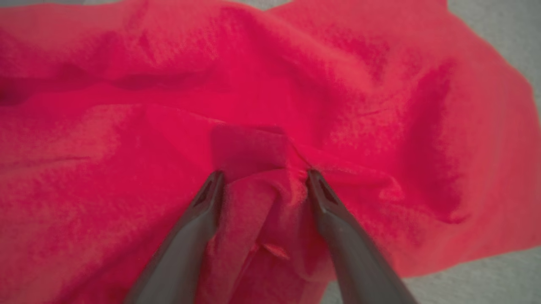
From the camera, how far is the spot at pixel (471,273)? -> 10.6 cm.
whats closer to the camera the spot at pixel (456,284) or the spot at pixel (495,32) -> The spot at pixel (456,284).
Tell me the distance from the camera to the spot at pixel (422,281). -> 10.4 cm.
